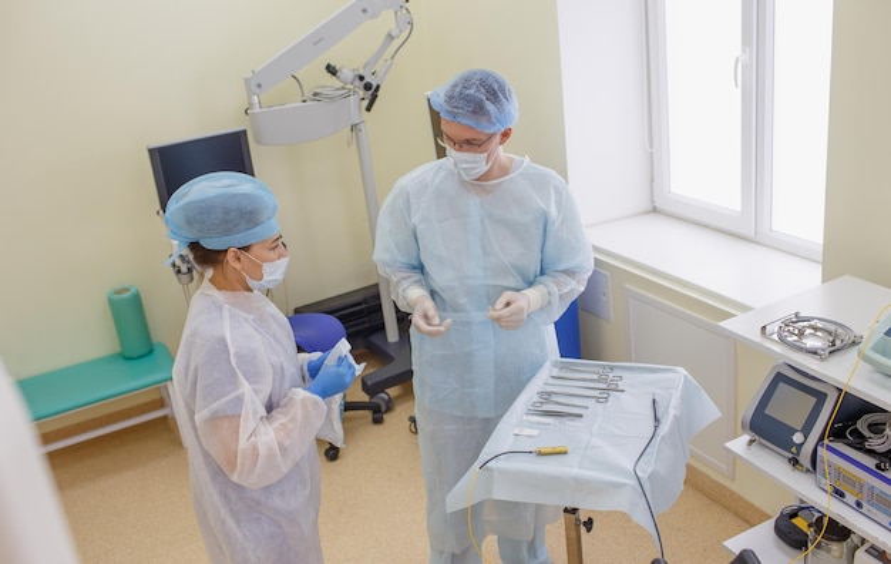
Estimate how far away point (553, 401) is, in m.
1.852
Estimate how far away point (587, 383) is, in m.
1.884
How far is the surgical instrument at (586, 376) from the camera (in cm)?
191.2
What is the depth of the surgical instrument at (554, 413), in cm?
178.9
